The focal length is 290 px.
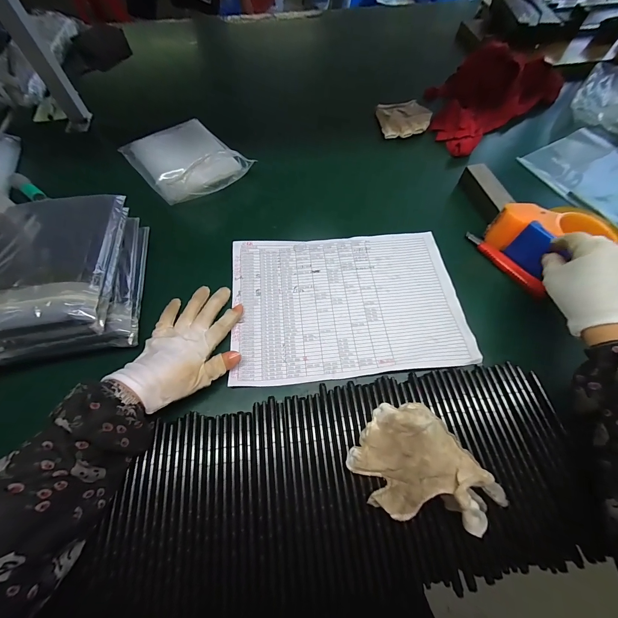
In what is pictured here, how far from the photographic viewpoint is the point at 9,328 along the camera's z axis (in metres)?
0.268

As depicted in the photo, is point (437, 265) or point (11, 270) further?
point (437, 265)

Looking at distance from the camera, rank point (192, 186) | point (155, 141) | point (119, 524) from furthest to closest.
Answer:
point (155, 141) > point (192, 186) > point (119, 524)

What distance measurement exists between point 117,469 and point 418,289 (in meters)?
0.384

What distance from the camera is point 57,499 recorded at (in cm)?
21.5

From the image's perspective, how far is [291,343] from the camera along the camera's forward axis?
350 millimetres

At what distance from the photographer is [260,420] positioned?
30.4 cm

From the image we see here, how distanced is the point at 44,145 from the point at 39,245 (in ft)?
1.389

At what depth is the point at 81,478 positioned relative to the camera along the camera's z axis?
0.736 feet

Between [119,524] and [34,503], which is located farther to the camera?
[119,524]

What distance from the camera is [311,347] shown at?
0.346 meters

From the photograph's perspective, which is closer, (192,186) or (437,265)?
(437,265)

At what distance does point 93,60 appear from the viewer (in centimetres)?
72.1

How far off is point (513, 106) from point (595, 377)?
22.98 inches

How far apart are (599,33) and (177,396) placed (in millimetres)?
1212

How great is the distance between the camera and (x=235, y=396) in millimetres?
315

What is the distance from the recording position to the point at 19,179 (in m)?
0.475

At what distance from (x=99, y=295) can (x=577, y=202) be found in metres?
0.691

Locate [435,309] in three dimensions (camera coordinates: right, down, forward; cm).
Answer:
(16.3, 0.1, 37.1)

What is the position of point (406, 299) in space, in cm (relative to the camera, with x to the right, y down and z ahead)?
(12.9, -1.2, 38.0)

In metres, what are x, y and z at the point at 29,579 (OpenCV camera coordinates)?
(-0.195, 0.189, 0.200)

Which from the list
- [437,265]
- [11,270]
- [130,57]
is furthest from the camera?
[130,57]

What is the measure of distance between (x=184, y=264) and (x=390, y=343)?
0.547 metres
